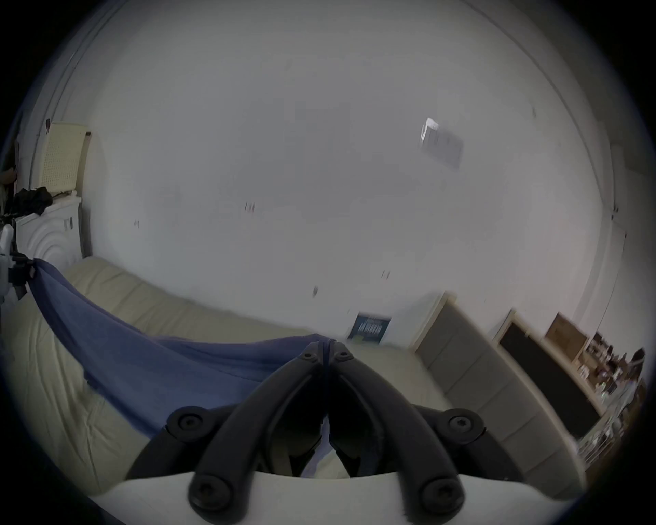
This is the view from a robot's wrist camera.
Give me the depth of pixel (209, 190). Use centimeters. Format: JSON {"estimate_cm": 63.7}
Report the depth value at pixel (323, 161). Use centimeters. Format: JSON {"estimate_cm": 63.7}
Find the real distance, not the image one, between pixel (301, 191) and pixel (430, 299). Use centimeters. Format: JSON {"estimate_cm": 77.7}
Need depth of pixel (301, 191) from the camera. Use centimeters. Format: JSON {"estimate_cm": 67.1}
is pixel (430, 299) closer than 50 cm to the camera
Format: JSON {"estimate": false}
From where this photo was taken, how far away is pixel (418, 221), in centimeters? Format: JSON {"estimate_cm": 73.4}
